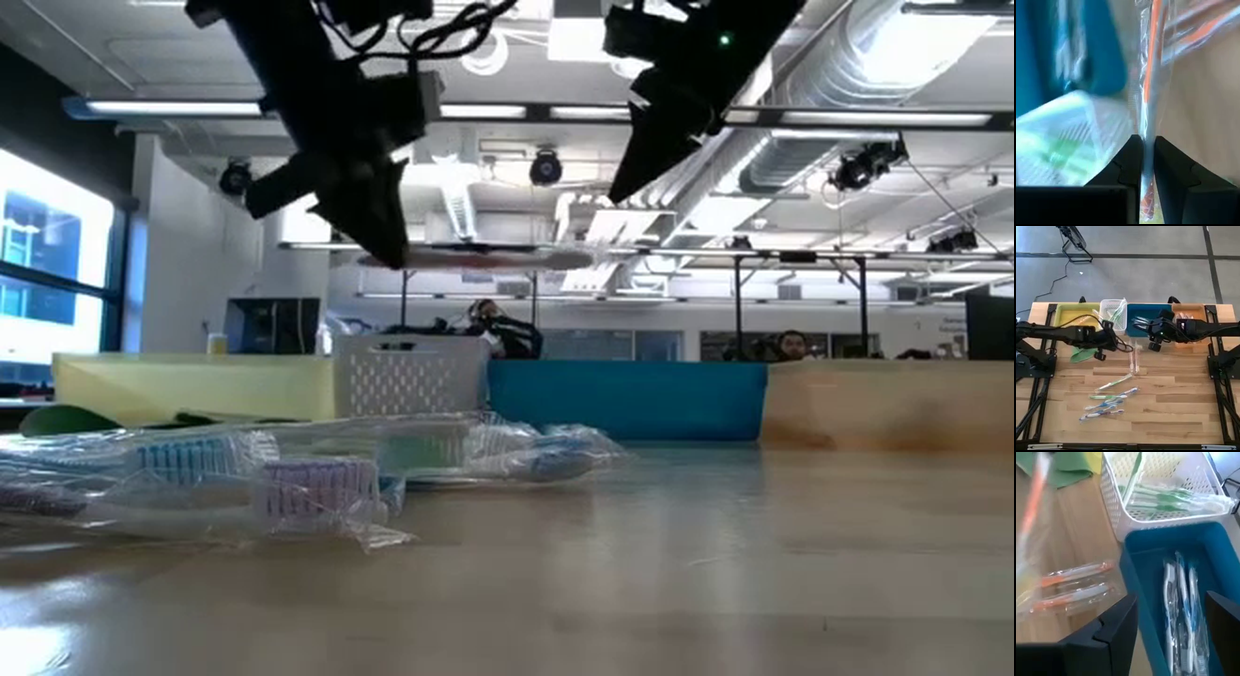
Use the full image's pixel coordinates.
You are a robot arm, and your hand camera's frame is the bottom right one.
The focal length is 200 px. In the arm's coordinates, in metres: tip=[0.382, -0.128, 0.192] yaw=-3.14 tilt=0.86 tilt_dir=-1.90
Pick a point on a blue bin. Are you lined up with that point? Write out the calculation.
Blue bin: pixel (1225, 582)
Where the gripper would land if lowered vertically: (1112, 634)
Error right in the picture ≈ 0.191 m
Error up in the picture ≈ 0.097 m
Picture right, in the arm's axes = (cos(yaw), sin(yaw)) = (cos(-3.14), sin(-3.14)) = (-1.000, -0.002)
Picture up, in the arm's axes = (-sin(yaw), cos(yaw)) = (0.002, -1.000)
Move = error right * picture right + error up * picture up = 0.191 * (-1.000, -0.002) + 0.097 * (0.002, -1.000) = (-0.191, -0.097) m
Target = tip + move = (0.382, -0.128) + (-0.191, -0.097) = (0.191, -0.225) m
Distance to move = sqrt((-0.191)^2 + (-0.097)^2) = 0.214 m
Lined up (within 0.02 m)? 0.214 >= 0.02, so no
